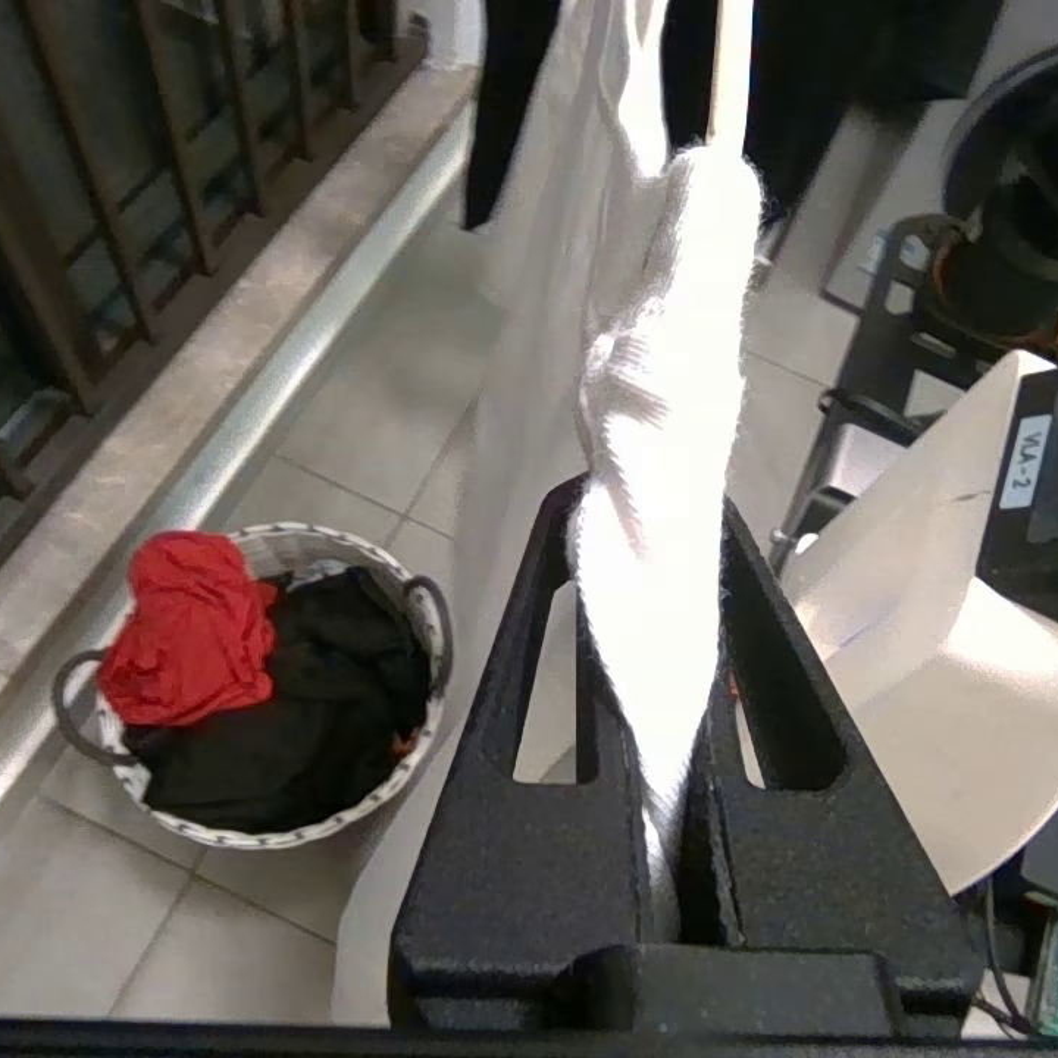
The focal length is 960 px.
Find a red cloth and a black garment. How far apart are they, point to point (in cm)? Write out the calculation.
Red cloth: pixel (185, 659), depth ≈ 97.3 cm
Black garment: pixel (276, 761), depth ≈ 97.7 cm
Offset in the image plane ≈ 14.1 cm
Depth offset = 97.7 − 97.3 = 0.4 cm
Total distance = √(offset in the image plane² + depth offset²) = √(14.1² + 0.4²) = 14.1 cm
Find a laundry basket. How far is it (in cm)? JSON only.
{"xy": [290, 545], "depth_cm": 110.0}
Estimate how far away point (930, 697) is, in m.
0.35
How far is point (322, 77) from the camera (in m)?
1.39
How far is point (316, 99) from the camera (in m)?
1.39
